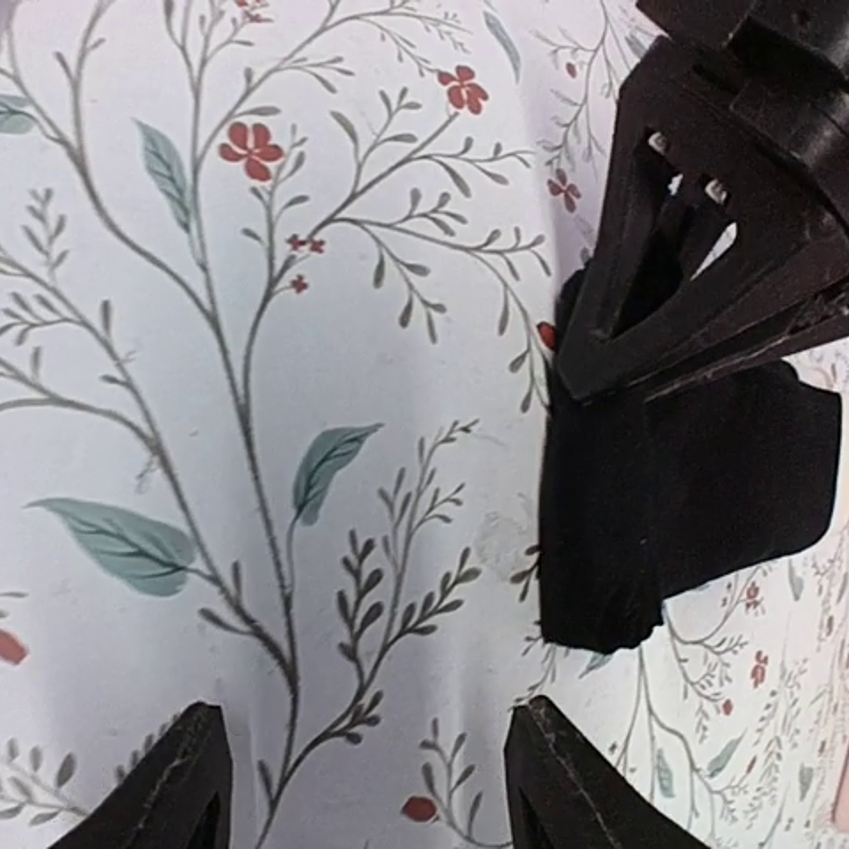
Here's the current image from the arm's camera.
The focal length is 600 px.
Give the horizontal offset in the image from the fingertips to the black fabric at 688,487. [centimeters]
10.6 to the right
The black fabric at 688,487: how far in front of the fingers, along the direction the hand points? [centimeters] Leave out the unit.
8.7
